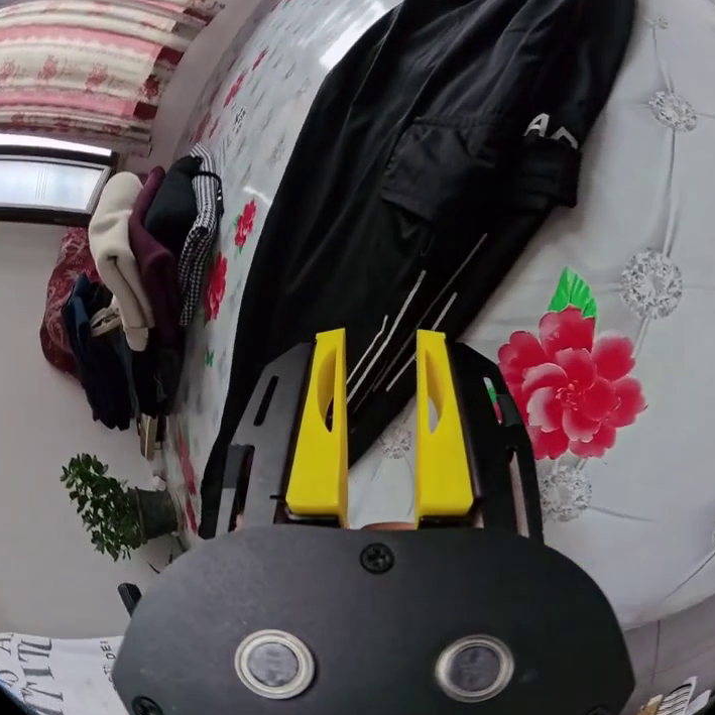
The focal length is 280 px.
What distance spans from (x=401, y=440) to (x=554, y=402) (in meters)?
0.095

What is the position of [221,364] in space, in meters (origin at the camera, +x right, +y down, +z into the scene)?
(-0.211, 0.013, 0.409)

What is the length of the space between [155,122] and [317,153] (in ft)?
4.741

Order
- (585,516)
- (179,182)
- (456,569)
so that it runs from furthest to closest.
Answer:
(179,182), (585,516), (456,569)

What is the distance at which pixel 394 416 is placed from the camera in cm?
18.1

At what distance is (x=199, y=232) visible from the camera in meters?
0.413

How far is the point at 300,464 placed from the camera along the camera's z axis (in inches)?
2.77

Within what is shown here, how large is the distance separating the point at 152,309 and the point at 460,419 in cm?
57.8

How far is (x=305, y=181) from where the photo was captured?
0.229 m

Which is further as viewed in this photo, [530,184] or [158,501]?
[158,501]

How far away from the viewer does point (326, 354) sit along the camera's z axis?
10.3 cm

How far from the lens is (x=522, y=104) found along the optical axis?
0.087m

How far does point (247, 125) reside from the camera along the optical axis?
415mm

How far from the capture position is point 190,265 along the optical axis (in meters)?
0.460

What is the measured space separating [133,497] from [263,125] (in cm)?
106.8

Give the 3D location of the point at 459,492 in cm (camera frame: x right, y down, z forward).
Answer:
(2.5, 3.3, 6.2)

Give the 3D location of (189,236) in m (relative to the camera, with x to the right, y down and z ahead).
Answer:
(-0.293, -0.203, 0.409)

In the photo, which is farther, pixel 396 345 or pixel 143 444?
pixel 143 444

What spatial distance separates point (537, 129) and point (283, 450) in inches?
6.90

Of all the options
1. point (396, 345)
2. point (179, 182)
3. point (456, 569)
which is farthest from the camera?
point (179, 182)

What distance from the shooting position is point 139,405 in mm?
602

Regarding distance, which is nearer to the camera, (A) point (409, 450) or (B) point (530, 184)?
(B) point (530, 184)

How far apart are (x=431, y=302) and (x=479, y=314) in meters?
0.027
